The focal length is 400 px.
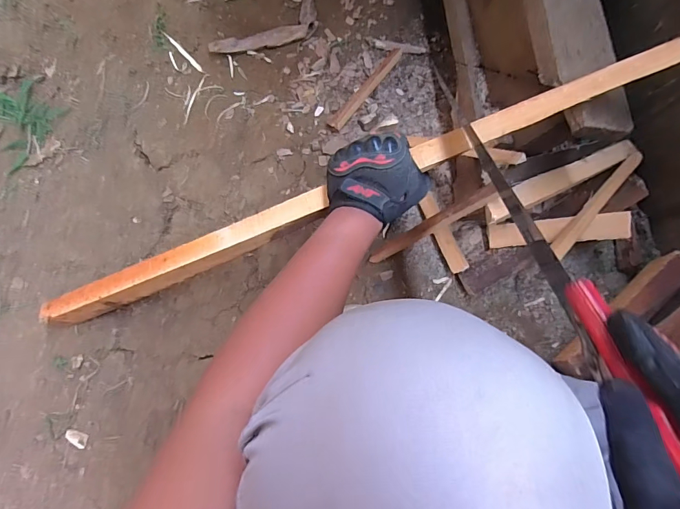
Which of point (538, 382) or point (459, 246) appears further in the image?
point (459, 246)

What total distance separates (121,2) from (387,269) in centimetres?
64.9

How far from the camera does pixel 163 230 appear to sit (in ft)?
2.159

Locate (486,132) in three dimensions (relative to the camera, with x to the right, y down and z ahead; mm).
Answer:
(168, -140, 461)

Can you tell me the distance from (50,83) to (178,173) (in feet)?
0.935

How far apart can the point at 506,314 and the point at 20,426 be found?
0.768m

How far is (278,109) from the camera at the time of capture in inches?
27.33

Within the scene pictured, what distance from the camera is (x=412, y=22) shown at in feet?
2.414

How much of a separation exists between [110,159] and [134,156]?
0.039m

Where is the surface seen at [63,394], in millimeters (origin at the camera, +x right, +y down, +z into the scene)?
(-418, 213, 608)

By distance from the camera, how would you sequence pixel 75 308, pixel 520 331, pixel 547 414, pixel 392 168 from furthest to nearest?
pixel 520 331, pixel 75 308, pixel 392 168, pixel 547 414

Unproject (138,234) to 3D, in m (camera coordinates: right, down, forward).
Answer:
(-0.326, -0.033, 0.649)

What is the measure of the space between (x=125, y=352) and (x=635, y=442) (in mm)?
638

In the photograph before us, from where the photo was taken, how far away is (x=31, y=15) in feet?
2.306

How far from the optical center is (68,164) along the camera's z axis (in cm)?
67.5

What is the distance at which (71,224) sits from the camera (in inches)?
25.70

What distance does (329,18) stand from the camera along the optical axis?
2.350ft

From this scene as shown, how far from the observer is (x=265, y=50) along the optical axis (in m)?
0.708

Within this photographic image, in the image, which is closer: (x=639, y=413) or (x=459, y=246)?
(x=639, y=413)

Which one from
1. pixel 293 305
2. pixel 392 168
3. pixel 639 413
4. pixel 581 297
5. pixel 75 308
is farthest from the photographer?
pixel 75 308

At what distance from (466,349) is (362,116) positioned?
0.603 meters

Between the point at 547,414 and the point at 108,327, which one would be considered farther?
the point at 108,327

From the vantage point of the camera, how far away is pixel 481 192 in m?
0.542
